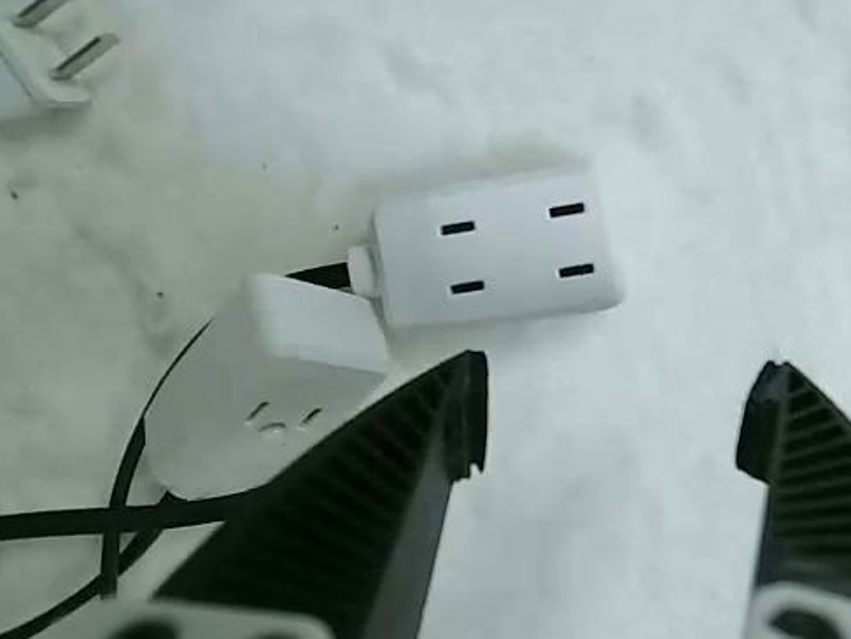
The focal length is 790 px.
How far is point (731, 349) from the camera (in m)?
0.177
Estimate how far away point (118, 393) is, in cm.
18.1
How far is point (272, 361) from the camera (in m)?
0.139
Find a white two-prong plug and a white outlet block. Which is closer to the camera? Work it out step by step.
White two-prong plug: at (20, 72), depth ≈ 16.2 cm
White outlet block: at (281, 370), depth ≈ 14.2 cm
Compare the depths: 14.2 < 16.2
Closer to the camera: white outlet block
